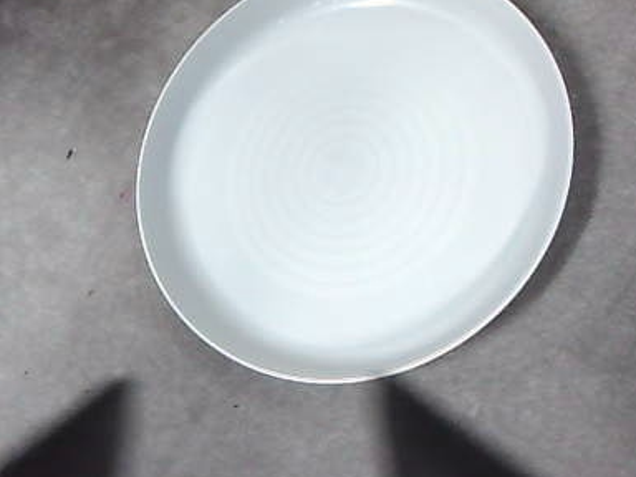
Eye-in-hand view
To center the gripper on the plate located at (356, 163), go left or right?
right
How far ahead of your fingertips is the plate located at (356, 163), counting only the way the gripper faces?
about 20.3 centimetres
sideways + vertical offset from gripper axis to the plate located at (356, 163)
4.5 centimetres right and 2.1 centimetres down
